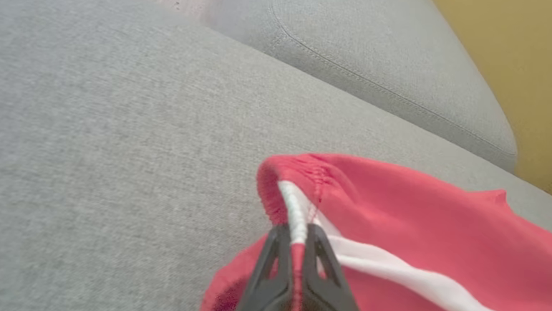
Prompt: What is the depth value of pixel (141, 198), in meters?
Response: 0.159 meters

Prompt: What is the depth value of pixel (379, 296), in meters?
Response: 0.112 meters

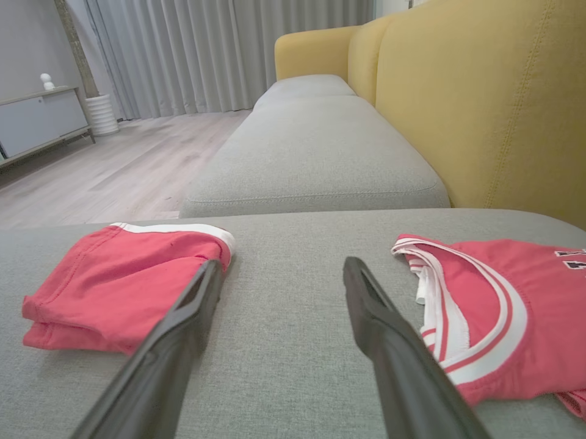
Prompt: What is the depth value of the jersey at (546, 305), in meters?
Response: 0.218 meters

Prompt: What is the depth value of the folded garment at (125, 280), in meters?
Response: 0.249 meters

